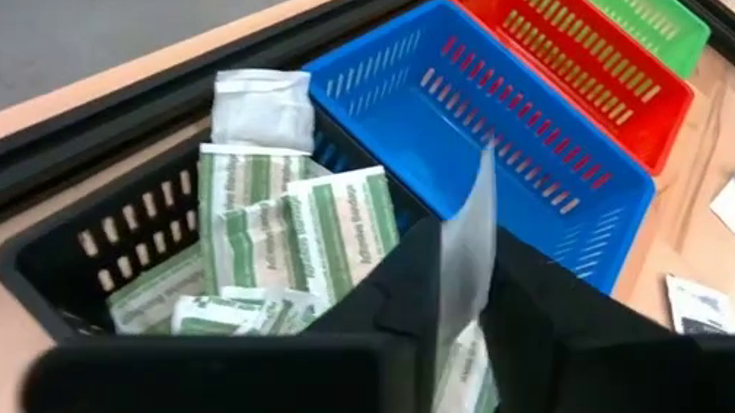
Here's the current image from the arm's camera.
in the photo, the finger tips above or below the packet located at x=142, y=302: above
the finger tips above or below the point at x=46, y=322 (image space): above
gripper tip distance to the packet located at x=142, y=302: 0.110 metres
